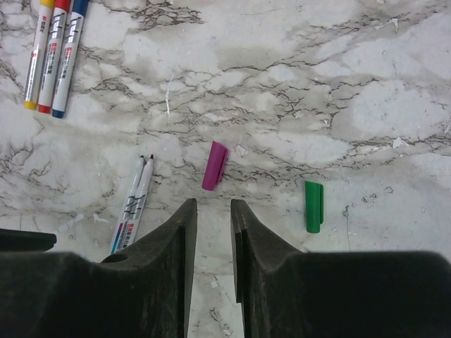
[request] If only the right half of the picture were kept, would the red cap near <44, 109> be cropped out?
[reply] yes
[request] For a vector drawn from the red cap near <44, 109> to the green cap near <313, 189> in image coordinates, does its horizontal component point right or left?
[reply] right
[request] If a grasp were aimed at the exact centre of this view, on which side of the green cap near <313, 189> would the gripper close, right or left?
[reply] left
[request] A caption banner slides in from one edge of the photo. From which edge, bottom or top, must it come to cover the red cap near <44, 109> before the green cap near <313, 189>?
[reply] top
